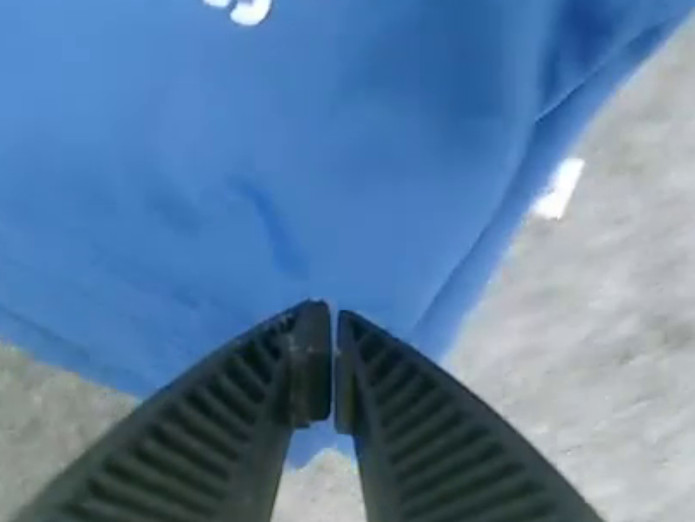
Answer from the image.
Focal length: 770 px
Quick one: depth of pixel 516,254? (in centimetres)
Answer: 25.2 cm.
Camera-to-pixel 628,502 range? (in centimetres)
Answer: 28.8 cm.
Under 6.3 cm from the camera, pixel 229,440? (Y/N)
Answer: N.
